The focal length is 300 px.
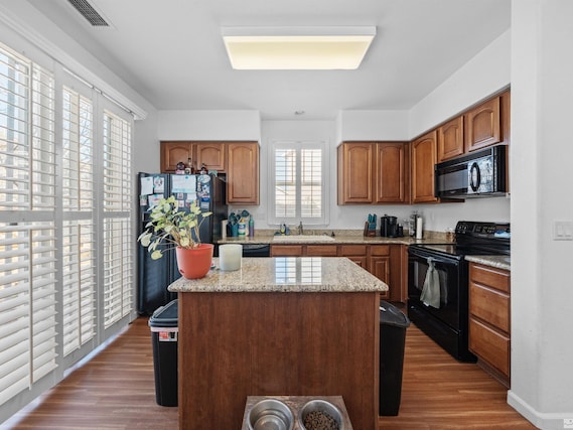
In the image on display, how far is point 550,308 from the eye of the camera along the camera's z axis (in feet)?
5.64

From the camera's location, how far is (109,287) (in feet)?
9.12

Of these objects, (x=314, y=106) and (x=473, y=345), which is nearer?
(x=473, y=345)

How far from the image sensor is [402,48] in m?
2.52

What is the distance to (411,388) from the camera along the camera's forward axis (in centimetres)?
212

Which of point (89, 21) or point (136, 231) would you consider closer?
point (89, 21)

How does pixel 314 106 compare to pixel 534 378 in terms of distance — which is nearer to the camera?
pixel 534 378

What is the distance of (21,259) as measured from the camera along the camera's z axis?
180 cm

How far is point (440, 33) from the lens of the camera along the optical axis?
2.33 meters

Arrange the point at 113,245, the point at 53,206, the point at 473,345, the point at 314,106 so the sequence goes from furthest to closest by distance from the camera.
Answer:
the point at 314,106, the point at 113,245, the point at 473,345, the point at 53,206

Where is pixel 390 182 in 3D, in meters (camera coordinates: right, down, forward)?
(1.40, -0.44, 4.07)

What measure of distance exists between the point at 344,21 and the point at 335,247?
7.78 feet

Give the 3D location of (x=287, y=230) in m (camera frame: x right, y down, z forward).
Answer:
(0.01, 0.22, 4.31)

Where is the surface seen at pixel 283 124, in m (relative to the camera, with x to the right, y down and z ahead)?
(-0.05, -1.36, 4.48)

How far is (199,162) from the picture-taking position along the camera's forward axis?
4025mm

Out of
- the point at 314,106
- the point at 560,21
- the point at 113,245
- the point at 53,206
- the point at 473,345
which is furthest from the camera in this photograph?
the point at 314,106

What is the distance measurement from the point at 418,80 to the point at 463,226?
161 cm

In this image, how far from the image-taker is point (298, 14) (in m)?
2.11

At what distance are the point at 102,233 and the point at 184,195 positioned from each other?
95cm

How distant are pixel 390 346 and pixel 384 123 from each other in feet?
10.3

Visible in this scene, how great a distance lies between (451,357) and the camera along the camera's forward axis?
8.37ft

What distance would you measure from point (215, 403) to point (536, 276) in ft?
6.18

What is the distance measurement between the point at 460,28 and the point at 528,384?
2.45 metres
